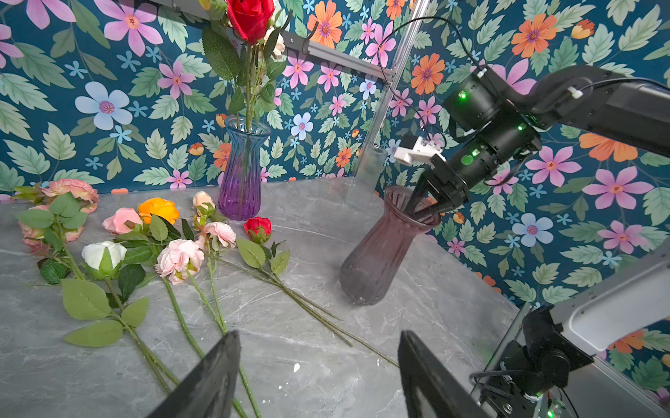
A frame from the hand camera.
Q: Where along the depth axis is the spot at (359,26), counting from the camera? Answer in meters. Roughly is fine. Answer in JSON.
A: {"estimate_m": 0.72}
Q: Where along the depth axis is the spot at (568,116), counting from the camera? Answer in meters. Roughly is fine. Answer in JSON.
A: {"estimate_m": 0.28}
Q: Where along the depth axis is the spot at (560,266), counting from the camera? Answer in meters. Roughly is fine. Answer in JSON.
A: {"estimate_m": 0.62}
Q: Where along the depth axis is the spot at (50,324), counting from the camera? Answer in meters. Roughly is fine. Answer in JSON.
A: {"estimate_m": 0.32}
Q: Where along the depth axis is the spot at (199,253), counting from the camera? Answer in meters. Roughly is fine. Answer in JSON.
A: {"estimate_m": 0.45}
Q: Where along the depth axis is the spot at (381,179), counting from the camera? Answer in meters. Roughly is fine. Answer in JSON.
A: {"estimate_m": 1.02}
